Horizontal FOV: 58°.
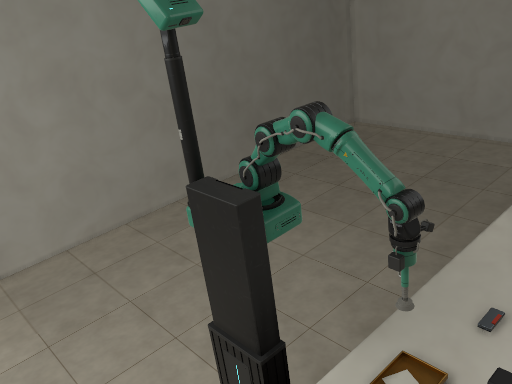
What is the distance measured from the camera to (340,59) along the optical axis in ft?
20.36

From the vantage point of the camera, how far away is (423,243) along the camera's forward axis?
11.719 feet

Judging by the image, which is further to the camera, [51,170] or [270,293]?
[51,170]

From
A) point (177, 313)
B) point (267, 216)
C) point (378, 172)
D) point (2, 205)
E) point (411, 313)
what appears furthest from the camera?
point (2, 205)

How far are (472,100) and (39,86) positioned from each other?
4.54 m

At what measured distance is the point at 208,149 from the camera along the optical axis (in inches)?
198.95

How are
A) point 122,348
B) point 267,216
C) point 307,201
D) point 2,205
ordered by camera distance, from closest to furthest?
point 267,216 → point 122,348 → point 2,205 → point 307,201

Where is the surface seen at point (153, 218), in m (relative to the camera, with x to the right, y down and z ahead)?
(-1.013, 0.262, 4.599)

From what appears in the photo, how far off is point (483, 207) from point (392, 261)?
3324mm

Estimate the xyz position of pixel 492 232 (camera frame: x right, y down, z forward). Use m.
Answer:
(0.967, 0.166, 1.903)

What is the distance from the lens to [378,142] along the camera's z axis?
577.5cm

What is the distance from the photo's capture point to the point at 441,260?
10.959 ft

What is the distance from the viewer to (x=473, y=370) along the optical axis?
1.28 m

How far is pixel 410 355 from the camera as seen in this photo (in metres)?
1.34

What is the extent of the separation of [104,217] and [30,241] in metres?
0.67

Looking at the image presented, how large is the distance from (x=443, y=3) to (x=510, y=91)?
4.019ft

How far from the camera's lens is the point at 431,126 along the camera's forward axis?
5.85 metres

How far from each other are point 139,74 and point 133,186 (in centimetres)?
106.6

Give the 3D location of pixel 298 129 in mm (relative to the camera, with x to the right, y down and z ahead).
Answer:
(104, -153, 1138)

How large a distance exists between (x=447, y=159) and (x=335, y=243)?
2.06 m

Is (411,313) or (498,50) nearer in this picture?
(411,313)

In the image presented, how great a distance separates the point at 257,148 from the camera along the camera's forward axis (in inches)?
52.98

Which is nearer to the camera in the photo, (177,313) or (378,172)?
(378,172)
